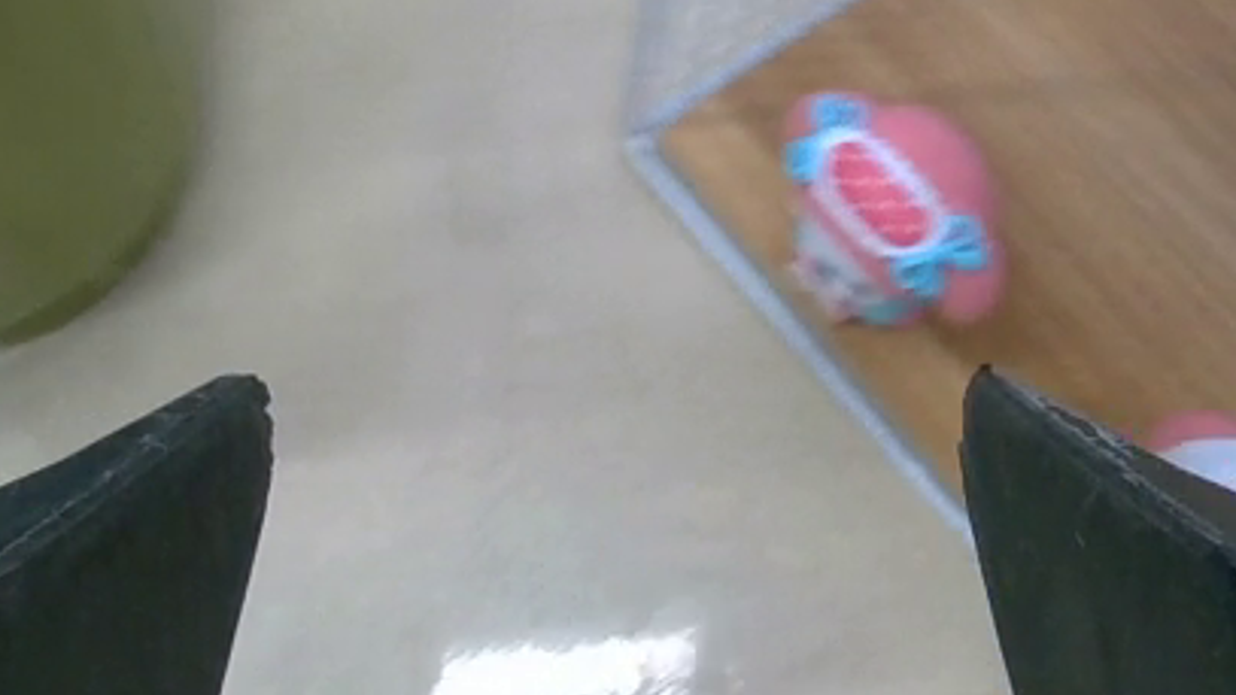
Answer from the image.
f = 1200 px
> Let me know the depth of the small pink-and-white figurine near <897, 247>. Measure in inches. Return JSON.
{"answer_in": 9.3}
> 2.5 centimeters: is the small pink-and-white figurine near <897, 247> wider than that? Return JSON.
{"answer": true}
